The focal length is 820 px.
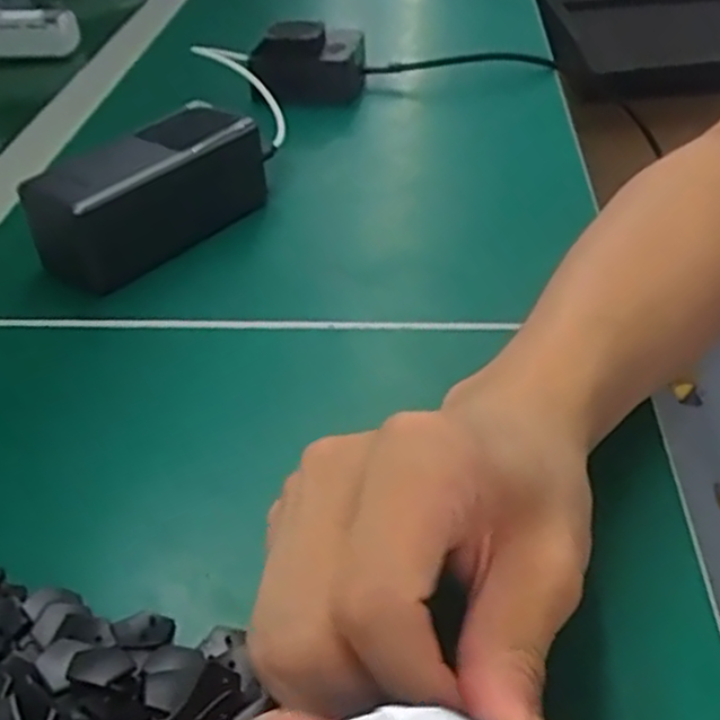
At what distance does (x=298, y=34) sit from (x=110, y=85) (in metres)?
0.171

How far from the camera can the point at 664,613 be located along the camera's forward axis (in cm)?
25.5

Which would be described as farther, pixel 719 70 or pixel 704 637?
pixel 719 70

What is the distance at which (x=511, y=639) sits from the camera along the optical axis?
0.189 meters

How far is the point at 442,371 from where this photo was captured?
1.314ft

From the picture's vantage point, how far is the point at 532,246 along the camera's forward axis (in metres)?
0.770

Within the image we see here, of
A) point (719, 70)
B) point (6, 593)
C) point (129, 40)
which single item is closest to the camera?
point (6, 593)

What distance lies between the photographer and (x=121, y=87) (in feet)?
2.211

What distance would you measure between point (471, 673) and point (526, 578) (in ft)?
0.097

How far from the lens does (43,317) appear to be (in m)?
0.411

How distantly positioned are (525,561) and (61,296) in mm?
310

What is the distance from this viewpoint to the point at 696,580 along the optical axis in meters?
0.267

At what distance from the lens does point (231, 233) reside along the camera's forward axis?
482 mm

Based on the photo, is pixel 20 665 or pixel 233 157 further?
pixel 233 157

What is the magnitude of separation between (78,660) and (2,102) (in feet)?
2.410

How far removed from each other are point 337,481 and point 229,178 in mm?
306

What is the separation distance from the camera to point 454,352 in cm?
39.6

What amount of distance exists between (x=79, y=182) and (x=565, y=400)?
0.282 m

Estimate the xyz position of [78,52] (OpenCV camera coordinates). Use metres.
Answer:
(-0.271, -0.295, 0.802)

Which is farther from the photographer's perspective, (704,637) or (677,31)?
(677,31)

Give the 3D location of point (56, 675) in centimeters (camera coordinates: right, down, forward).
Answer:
(-9.1, 9.5, 24.2)

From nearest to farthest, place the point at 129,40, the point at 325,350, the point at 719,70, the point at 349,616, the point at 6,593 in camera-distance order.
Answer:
1. the point at 349,616
2. the point at 6,593
3. the point at 325,350
4. the point at 129,40
5. the point at 719,70

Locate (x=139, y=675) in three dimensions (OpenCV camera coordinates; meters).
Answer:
(-0.065, 0.094, 0.240)
